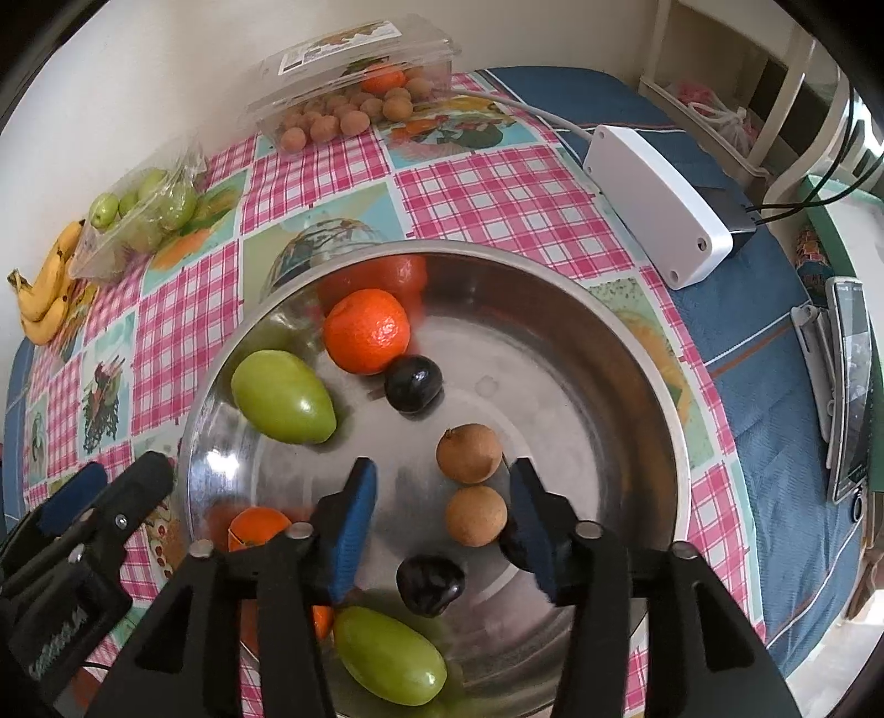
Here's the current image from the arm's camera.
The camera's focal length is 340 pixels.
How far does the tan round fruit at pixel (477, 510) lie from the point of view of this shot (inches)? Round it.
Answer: 5 in
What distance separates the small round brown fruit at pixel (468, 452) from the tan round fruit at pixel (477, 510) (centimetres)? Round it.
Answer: 2 cm
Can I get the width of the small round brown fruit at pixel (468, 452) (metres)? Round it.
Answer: 0.03 m
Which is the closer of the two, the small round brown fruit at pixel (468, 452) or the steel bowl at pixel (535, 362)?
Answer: The small round brown fruit
